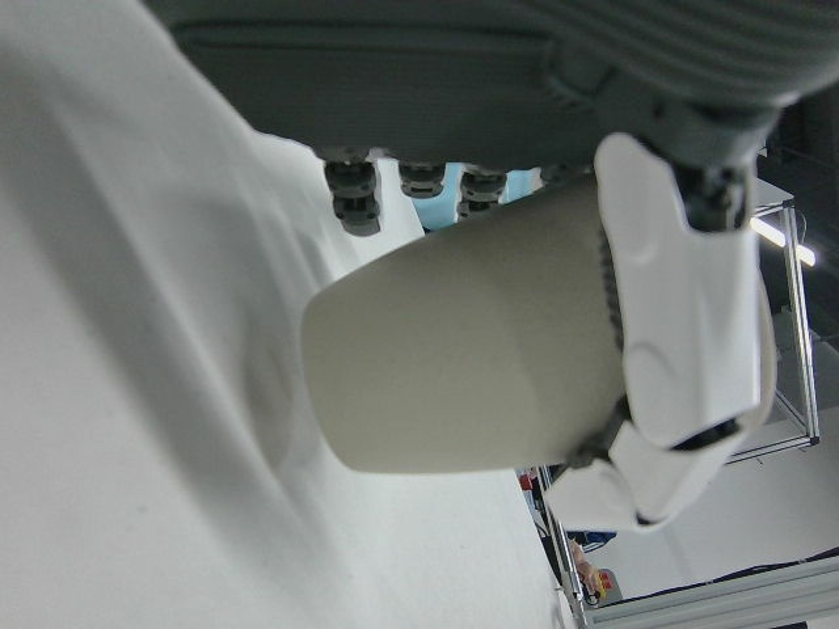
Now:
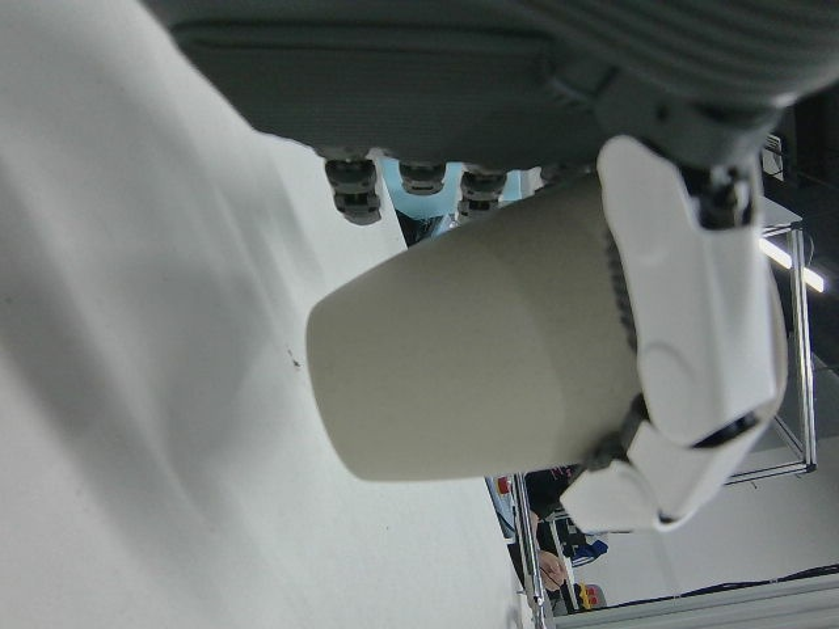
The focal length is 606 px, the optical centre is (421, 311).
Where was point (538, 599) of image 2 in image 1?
[577, 595]
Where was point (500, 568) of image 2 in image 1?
[539, 565]
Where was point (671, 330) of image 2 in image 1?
moved
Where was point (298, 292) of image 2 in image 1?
hidden
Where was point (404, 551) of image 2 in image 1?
[471, 558]
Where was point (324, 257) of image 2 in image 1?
hidden
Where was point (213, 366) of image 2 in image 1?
hidden
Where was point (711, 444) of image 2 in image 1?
on the gripper
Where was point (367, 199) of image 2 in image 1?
on the gripper
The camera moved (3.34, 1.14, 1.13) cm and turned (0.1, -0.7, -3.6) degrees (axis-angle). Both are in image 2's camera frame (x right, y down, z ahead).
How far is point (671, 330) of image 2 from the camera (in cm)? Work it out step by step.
In image 1: it moved, so can't triangulate
Estimated depth ≈ 8.4 cm
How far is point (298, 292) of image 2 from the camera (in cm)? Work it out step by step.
In image 1: hidden, so can't triangulate
Estimated depth ≈ 28.3 cm
